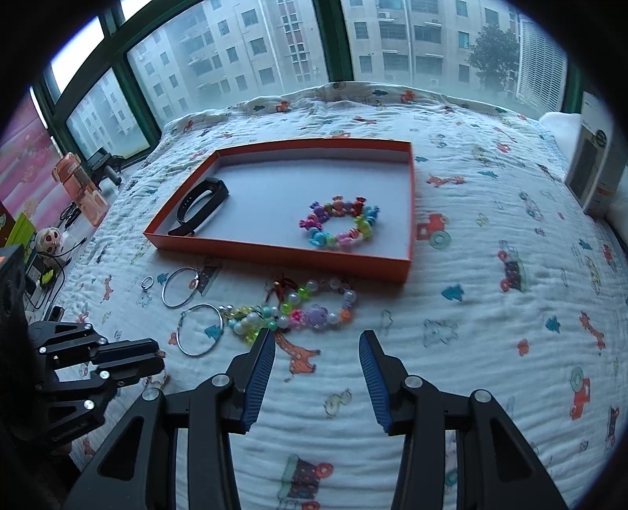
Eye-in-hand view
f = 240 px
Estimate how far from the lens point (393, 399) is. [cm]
About 6.9 centimetres from the camera.

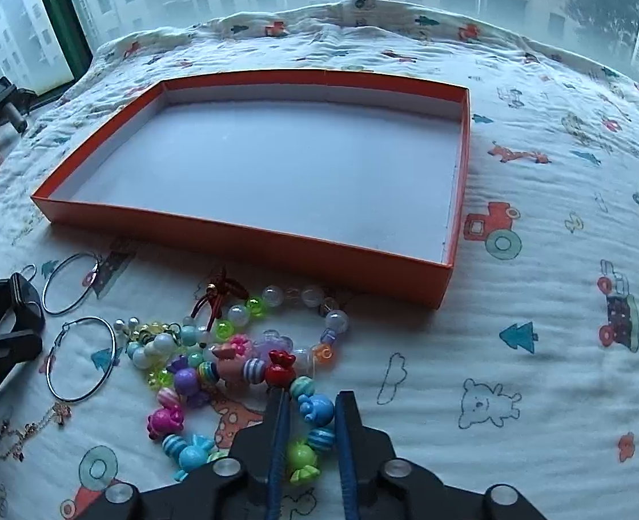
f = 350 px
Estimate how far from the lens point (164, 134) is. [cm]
About 28.4 centimetres from the camera.

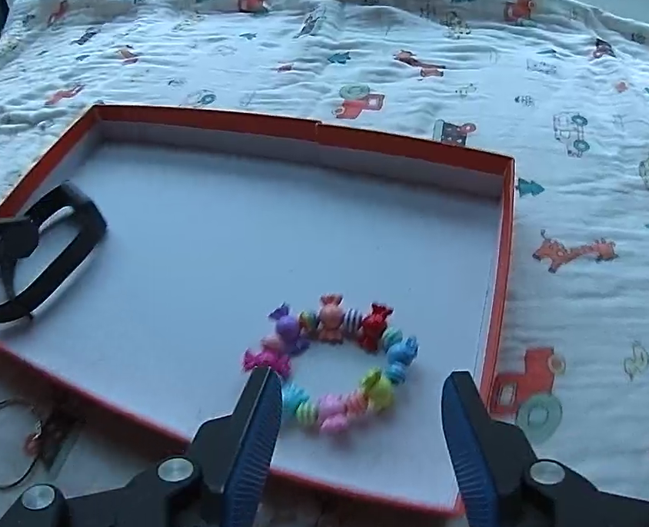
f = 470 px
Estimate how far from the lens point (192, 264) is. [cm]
About 24.8 centimetres from the camera.

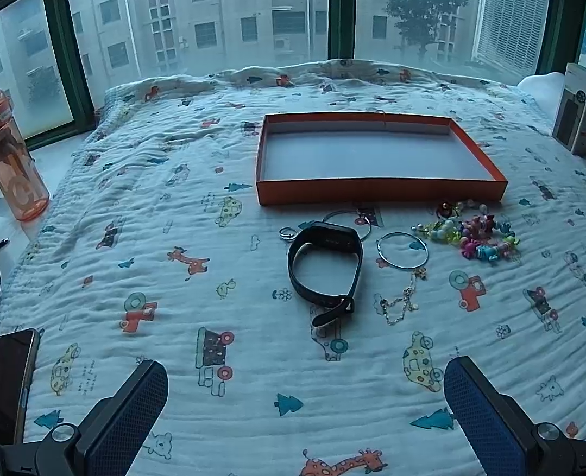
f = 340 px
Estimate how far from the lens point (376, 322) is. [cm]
About 24.6 centimetres from the camera.

